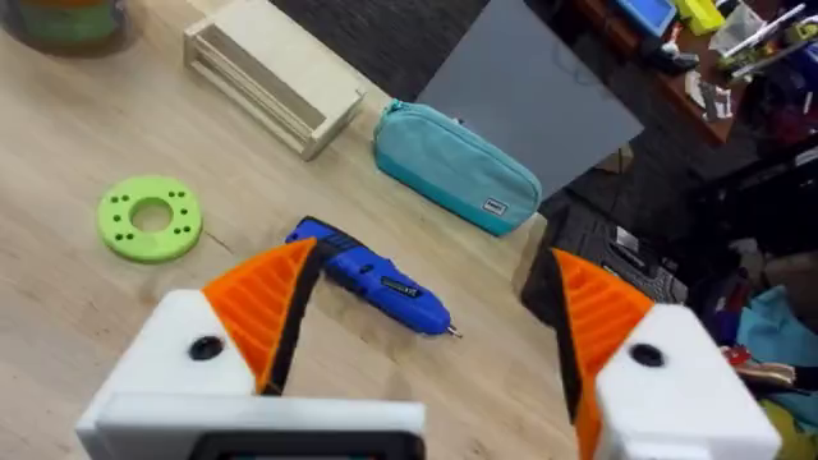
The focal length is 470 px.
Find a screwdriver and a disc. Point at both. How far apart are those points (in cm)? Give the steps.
Screwdriver: at (371, 288), depth ~ 50.6 cm
Disc: at (151, 219), depth ~ 46.8 cm
Offset across the image ~ 22.9 cm
Depth offset = 50.6 - 46.8 = 3.8 cm
Total distance = sqrt(offset across the image**2 + depth offset**2) = sqrt(22.9**2 + 3.8**2) = 23.2 cm
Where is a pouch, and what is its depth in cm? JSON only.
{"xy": [456, 166], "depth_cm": 59.0}
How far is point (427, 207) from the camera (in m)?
0.625
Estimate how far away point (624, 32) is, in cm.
126.2
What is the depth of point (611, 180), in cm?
235.3
